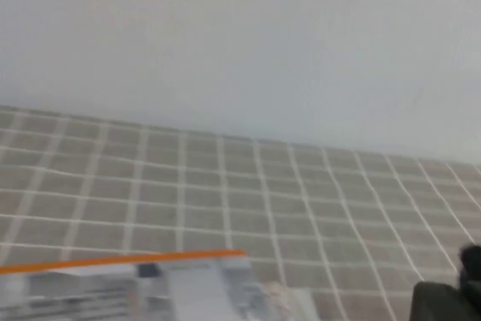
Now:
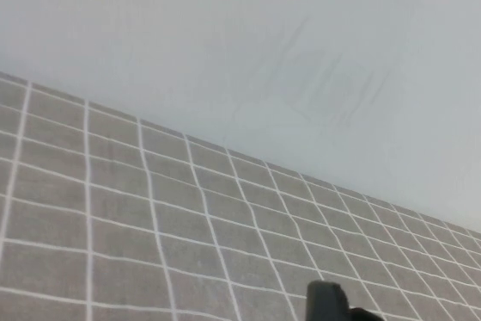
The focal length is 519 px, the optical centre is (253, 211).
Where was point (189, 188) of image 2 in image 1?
[365, 190]
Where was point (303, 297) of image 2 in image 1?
[456, 251]
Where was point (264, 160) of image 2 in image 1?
[416, 158]
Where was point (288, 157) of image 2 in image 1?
[434, 153]
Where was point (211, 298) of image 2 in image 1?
[393, 256]
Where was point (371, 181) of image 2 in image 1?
out of view
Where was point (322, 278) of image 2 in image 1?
[470, 237]
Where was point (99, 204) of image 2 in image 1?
[315, 209]
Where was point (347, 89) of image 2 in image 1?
[474, 94]
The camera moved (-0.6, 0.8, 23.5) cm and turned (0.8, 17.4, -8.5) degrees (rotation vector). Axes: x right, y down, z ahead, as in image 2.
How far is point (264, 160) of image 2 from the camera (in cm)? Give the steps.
Same point in image 1: (416, 158)
Lens distortion: small
Without the rotation = (416, 158) rotated by (-0.8, -17.4, 8.5) degrees = (259, 180)
Parallax in y = 180 - 160 = 20 px
Pixels from centre = 180 - 211 = -31 px
Depth = (focal length * move down - pixels from centre * move ahead) / parallax = (519 * 0.8 - (-31) * 23.5) / 20 = (415.2 - (-728.5)) / 20 = 1143.7 / 20 = 57.2 cm
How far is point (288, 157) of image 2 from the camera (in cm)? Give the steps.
Same point in image 1: (434, 153)
Lens distortion: small
Without the rotation = (434, 153) rotated by (-0.8, -17.4, 8.5) degrees = (276, 178)
Parallax in y = 178 - 157 = 21 px
Pixels from centre = 178 - 211 = -33 px
Depth = (focal length * move down - pixels from centre * move ahead) / parallax = (519 * 0.8 - (-33) * 23.5) / 21 = (415.2 - (-775.5)) / 21 = 1190.7 / 21 = 56.7 cm
